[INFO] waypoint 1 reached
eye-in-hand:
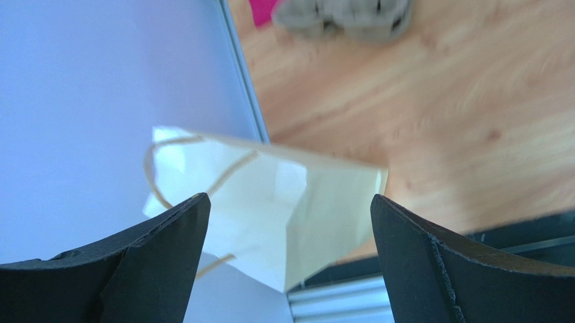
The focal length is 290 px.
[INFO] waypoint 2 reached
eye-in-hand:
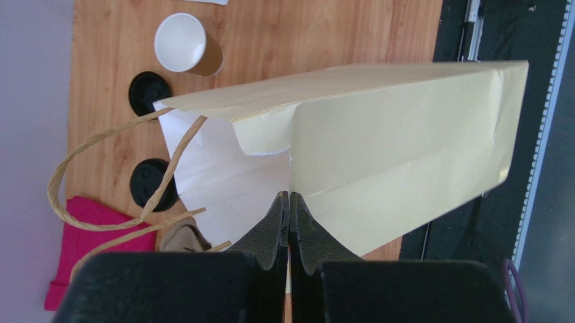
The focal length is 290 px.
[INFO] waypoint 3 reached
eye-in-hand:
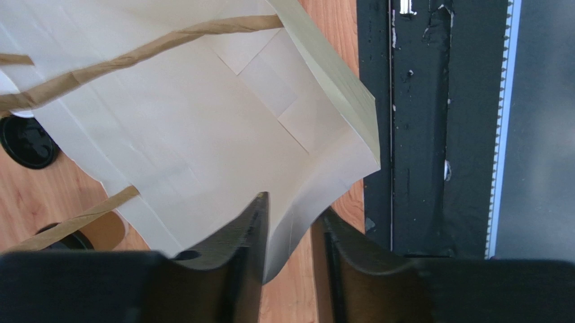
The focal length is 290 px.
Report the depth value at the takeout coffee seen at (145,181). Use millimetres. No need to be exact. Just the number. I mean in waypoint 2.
461
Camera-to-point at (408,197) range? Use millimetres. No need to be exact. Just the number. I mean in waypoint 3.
384
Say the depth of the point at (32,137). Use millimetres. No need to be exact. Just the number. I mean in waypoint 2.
562
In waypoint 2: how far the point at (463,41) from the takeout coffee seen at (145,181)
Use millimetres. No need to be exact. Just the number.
535
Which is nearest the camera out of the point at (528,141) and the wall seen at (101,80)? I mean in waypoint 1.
point at (528,141)
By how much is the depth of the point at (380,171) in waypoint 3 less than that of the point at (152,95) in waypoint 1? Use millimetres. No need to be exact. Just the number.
109
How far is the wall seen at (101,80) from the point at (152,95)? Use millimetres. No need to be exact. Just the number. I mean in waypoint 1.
78
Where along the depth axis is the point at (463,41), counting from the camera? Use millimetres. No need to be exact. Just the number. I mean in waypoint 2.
433
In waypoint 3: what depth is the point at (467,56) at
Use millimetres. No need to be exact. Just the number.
322
